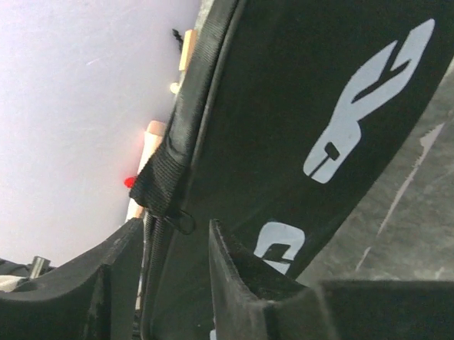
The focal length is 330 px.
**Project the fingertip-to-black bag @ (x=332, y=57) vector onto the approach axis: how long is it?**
0.068 metres

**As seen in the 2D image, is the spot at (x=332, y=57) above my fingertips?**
yes

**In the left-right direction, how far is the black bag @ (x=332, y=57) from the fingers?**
0.075 metres to the right

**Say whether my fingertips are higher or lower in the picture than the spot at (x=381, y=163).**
lower

